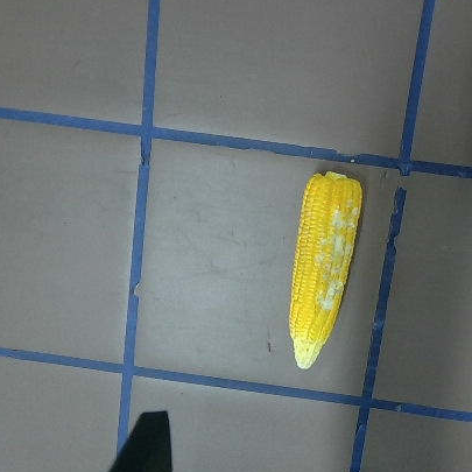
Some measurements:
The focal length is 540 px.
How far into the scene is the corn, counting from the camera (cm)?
around 45.8 cm

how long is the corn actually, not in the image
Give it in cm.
around 18.2 cm

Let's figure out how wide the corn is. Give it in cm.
around 4.7 cm

